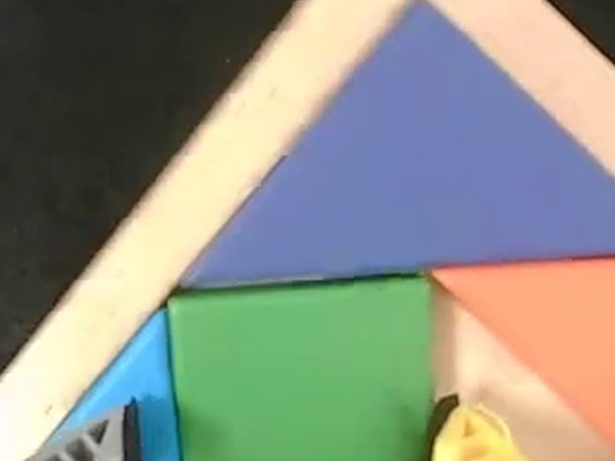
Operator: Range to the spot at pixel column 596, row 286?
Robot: 13.4 cm
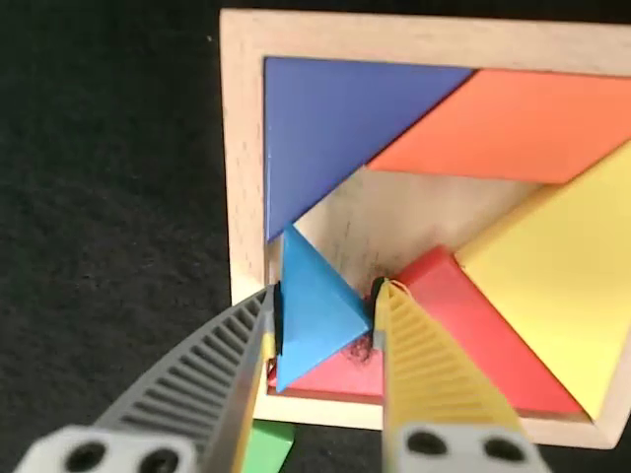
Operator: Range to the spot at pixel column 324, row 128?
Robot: 11.0 cm
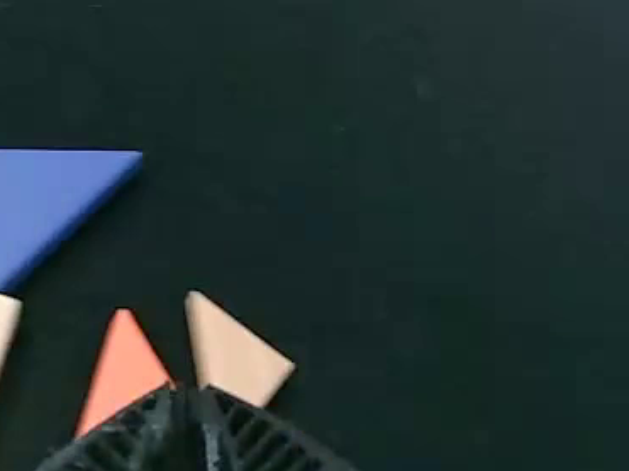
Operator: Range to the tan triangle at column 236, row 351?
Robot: 20.5 cm
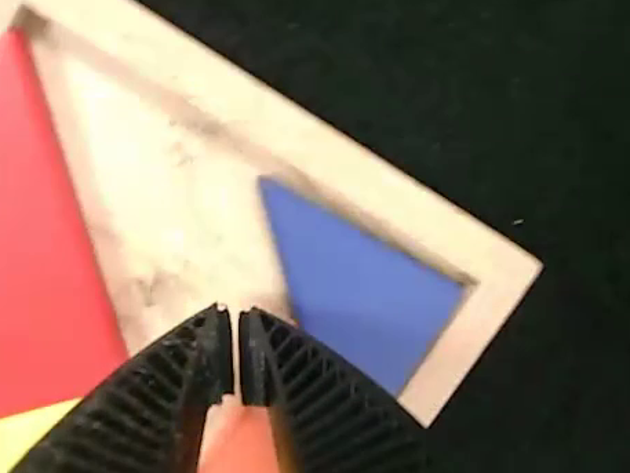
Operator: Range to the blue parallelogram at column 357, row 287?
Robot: 13.5 cm
